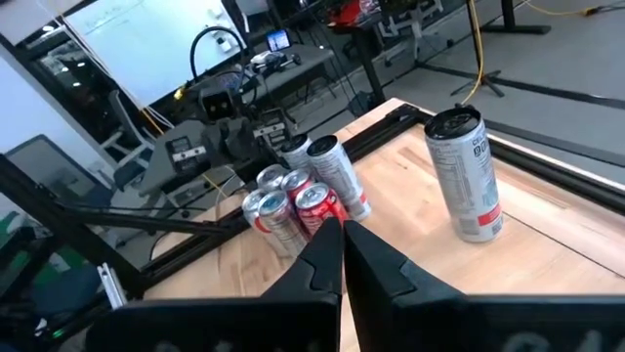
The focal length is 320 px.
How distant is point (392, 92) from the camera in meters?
3.002

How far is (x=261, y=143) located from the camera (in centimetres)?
50.8

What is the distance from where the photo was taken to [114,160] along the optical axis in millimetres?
3119

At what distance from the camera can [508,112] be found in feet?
6.605

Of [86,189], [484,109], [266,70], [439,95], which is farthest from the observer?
[86,189]

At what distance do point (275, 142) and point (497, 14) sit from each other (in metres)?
3.723

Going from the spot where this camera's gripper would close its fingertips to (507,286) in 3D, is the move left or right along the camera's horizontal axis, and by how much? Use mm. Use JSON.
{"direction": "right", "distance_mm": 186}

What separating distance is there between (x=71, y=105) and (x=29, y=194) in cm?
325.5

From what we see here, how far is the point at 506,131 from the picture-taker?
1.892 m

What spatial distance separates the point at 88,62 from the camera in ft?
9.633

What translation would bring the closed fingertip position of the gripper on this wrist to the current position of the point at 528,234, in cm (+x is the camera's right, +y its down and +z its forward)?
(23.3, 4.9, 25.5)

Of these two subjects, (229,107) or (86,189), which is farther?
(86,189)

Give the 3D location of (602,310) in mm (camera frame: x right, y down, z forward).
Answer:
(32, 15, 35)

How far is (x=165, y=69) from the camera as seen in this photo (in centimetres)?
284.0

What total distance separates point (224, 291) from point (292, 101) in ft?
10.861

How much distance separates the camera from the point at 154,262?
0.727 meters

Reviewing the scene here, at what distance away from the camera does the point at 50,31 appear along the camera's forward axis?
285.5 cm

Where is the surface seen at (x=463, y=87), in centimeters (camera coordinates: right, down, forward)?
(113.7, -69.6, 248.3)

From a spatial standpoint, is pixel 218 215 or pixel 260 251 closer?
pixel 260 251

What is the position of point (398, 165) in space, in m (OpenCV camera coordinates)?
(0.163, -0.021, 0.647)

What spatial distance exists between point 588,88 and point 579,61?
1.235 ft

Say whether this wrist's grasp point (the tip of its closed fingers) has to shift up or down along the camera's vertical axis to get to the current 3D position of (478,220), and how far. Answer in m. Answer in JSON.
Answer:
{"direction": "down", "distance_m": 0.031}

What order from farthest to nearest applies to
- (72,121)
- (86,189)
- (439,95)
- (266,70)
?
1. (72,121)
2. (86,189)
3. (439,95)
4. (266,70)

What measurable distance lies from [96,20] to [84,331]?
2.803 m

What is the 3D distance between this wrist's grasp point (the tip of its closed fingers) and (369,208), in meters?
0.468

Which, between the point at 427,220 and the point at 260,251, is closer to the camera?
the point at 427,220

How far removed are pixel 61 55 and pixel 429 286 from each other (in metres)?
3.905
